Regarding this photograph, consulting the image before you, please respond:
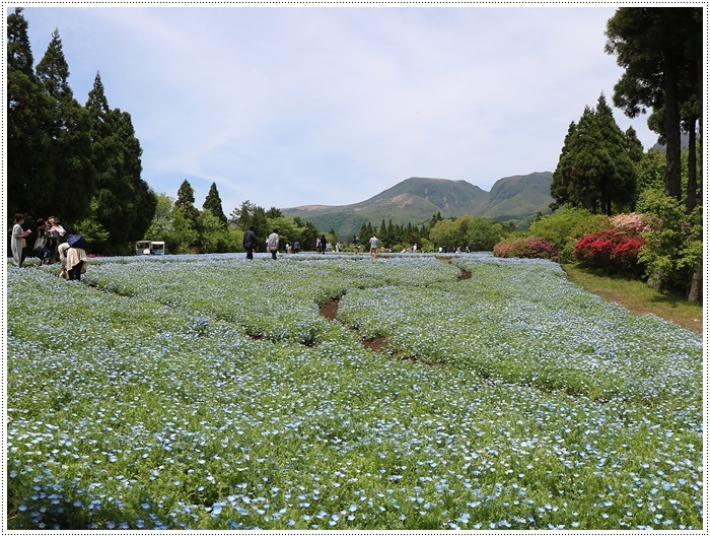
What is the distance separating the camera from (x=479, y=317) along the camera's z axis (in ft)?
49.8

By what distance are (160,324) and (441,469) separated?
347 inches

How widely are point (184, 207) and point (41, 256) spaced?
5556 centimetres

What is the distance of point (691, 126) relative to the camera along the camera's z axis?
26.9 m

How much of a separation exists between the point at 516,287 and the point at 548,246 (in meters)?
20.2

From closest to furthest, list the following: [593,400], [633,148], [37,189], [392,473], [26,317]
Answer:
1. [392,473]
2. [593,400]
3. [26,317]
4. [37,189]
5. [633,148]

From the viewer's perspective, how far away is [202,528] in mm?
4371

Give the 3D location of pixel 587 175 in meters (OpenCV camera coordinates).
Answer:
(22.21, -8.90, 48.59)

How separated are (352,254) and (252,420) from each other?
127ft

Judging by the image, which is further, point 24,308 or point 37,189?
point 37,189

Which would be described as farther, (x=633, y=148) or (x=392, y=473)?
(x=633, y=148)

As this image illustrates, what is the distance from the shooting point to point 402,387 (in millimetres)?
8891

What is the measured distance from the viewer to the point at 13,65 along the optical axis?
100 ft

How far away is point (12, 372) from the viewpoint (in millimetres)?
7570

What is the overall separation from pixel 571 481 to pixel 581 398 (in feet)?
12.2

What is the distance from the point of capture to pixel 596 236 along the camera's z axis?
29.6m

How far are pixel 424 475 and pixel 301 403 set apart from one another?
8.48 feet

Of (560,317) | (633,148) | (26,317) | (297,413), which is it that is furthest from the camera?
(633,148)

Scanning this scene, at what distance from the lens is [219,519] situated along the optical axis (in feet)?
14.7

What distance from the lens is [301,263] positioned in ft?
90.3

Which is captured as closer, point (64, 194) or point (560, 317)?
point (560, 317)

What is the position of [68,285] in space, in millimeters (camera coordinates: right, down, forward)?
(-8923, 537, 15859)

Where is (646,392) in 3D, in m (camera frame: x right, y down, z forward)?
(5.18, 2.20, 9.04)
